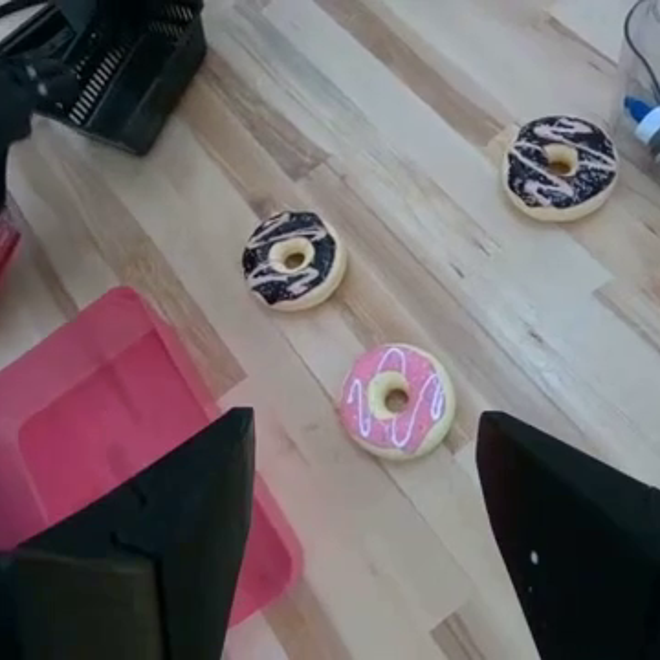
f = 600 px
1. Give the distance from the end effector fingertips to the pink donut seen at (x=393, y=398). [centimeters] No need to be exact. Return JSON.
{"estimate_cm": 33}
